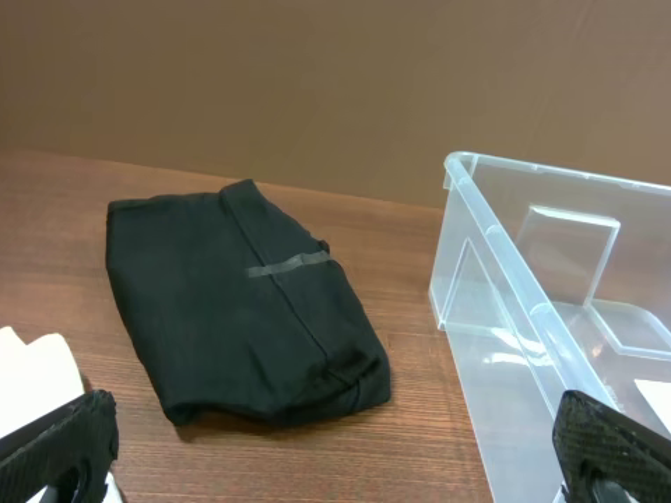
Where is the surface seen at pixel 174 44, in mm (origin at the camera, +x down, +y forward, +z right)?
(-239, 522, -186)

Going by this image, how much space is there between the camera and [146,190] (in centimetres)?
54.3

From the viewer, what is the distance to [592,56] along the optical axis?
523mm

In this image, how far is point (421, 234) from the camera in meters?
0.557

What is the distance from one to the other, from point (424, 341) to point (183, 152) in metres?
0.400

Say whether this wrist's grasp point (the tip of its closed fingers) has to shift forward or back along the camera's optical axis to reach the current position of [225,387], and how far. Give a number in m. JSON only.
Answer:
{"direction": "forward", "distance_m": 0.177}

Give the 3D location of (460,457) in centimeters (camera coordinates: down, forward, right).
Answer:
(13.3, 29.0, 8.1)

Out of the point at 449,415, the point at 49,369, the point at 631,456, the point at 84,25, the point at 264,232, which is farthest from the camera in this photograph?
the point at 84,25

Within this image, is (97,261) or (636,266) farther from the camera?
(636,266)

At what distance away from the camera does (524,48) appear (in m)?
0.519

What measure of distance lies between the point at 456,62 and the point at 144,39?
36.1 cm

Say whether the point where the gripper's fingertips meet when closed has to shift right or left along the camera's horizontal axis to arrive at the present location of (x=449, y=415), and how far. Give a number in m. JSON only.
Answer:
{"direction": "right", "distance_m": 0.080}

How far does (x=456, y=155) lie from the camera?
39.4cm

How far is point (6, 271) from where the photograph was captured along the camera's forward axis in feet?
1.244

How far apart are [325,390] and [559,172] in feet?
0.951

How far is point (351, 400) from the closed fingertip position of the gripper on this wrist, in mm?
209

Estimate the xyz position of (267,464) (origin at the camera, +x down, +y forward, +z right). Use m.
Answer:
(0.125, 0.266, -0.040)

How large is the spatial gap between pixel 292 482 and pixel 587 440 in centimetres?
21.4

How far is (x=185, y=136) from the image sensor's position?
58.1 centimetres

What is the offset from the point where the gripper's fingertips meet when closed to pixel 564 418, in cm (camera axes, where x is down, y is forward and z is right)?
(0.0, -0.4, 4.7)

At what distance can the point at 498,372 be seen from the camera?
0.904 ft

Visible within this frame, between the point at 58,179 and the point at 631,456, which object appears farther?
the point at 58,179

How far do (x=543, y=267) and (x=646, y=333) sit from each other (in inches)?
4.71

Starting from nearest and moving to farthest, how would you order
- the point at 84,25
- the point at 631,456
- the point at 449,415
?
the point at 631,456
the point at 449,415
the point at 84,25

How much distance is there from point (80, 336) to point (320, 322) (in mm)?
177

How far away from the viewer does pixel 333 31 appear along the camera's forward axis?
512 millimetres

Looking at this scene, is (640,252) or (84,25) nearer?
(640,252)
